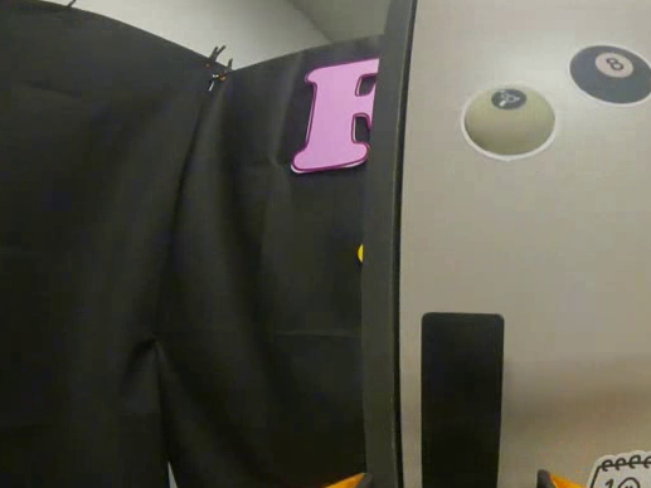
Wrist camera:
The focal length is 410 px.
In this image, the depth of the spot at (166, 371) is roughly 35.2 inches.
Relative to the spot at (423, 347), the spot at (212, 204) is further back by 29.5 inches.
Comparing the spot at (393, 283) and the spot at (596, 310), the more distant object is the spot at (393, 283).
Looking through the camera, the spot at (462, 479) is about 5.6 inches away.
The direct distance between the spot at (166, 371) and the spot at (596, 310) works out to 38.0 inches.
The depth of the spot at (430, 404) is 6.2 inches.
